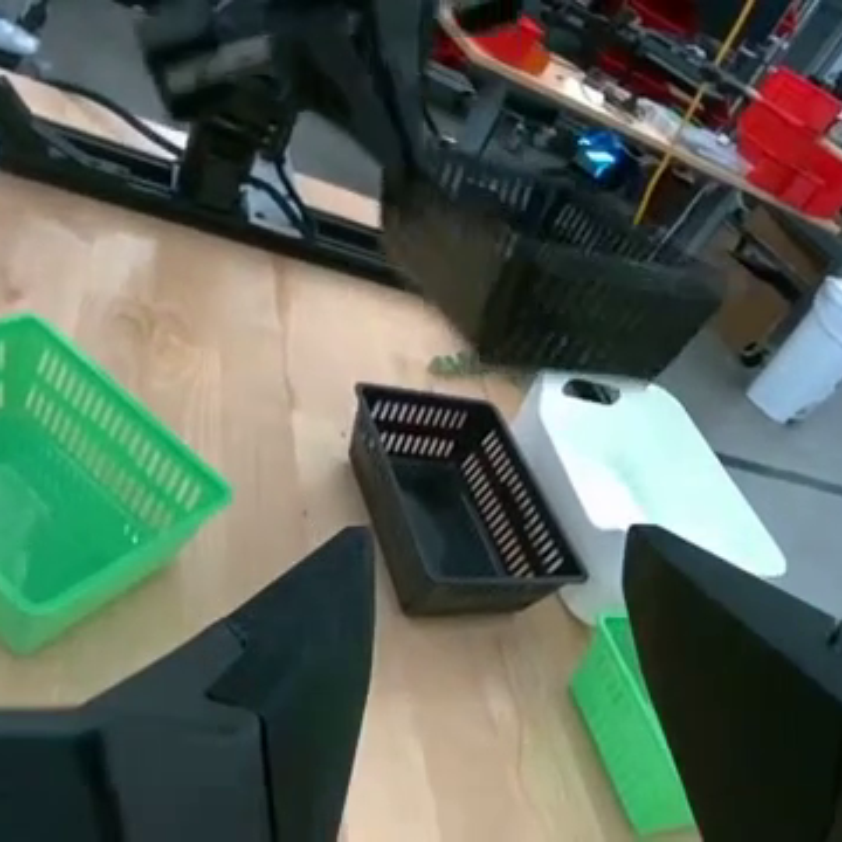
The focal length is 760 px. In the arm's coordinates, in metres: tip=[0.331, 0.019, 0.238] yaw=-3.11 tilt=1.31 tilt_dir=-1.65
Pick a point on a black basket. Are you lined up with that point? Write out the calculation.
Black basket: pixel (478, 553)
Where the gripper would land if lowered straight down: below the picture
Error right in the picture: about 0.124 m
Error up in the picture: about 0.261 m
Picture right, in the arm's axes = (cos(yaw), sin(yaw)) = (cos(-3.11), sin(-3.11)) = (-1.000, -0.032)
Picture up, in the arm's axes = (-sin(yaw), cos(yaw)) = (0.032, -1.000)
Move = error right * picture right + error up * picture up = 0.124 * (-1.000, -0.032) + 0.261 * (0.032, -1.000) = (-0.116, -0.265) m
Target = tip + move = (0.331, 0.019) + (-0.116, -0.265) = (0.215, -0.246) m
Distance to move = sqrt((-0.116)^2 + (-0.265)^2) = 0.289 m
Lined up (within 0.02 m)? 0.289 >= 0.02, so no
